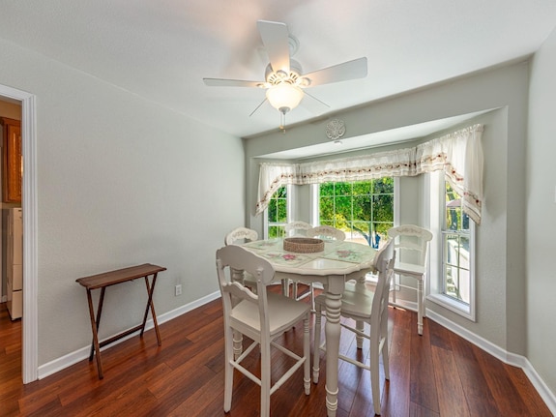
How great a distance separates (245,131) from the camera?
3160 millimetres

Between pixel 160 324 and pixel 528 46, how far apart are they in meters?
3.91

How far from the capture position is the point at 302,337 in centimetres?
214

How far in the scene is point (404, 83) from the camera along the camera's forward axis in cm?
196

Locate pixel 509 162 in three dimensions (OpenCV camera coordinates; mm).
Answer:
(1851, -373, 1757)

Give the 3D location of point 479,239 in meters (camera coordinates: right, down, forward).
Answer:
(1.83, 0.28, 2.00)

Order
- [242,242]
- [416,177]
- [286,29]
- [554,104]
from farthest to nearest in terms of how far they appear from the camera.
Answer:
[242,242] > [416,177] > [554,104] > [286,29]

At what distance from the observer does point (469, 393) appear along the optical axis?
1.47 m

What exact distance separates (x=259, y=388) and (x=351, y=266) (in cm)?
108

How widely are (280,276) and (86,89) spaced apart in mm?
2207

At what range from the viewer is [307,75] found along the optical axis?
1411mm

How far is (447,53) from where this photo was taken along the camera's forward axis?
1569 millimetres

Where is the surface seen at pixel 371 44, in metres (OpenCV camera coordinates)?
(0.63, -1.11, 1.48)

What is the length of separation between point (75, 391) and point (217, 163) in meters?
2.50

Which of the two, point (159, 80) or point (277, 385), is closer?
point (277, 385)

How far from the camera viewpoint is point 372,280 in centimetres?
325

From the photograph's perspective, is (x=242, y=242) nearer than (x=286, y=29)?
No

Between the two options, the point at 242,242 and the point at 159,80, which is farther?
the point at 242,242

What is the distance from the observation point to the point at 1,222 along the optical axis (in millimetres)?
2762

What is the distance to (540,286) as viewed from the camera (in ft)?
5.00

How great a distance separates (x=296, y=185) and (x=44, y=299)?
3143mm

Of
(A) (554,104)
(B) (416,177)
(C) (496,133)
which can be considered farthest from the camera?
(B) (416,177)

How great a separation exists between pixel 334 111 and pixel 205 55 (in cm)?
155
